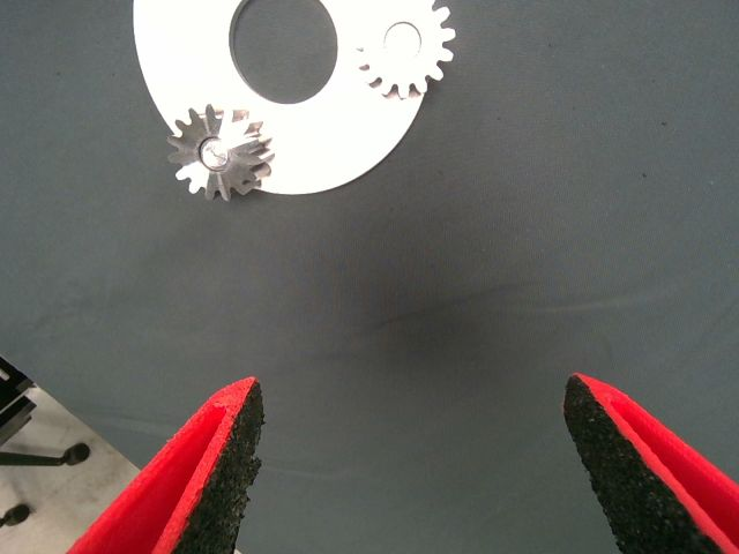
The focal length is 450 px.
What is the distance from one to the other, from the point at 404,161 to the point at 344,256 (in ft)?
0.199

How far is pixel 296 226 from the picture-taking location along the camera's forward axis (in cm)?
24.0

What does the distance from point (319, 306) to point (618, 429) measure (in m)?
0.196

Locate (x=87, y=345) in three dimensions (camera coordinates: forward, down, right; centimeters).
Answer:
(27.2, 3.7, -17.6)

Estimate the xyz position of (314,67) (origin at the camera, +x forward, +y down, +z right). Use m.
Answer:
(0.204, -0.101, -0.027)

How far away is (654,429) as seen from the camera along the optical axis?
0.077 meters

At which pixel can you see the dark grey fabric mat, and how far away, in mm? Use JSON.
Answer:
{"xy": [542, 231], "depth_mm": 237}

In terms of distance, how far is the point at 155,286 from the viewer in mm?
255

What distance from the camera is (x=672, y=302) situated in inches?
9.92

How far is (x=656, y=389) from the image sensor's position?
0.275 m

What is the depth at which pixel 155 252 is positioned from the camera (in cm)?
24.6

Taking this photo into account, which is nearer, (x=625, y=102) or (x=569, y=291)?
(x=625, y=102)

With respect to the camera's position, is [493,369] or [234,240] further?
[493,369]

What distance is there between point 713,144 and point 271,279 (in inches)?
9.36

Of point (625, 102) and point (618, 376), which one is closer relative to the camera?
point (625, 102)

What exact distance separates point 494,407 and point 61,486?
2185 mm

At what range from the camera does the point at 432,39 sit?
192 millimetres

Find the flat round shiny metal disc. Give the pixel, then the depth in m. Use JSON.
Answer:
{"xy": [335, 139], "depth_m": 0.213}

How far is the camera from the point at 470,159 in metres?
0.223
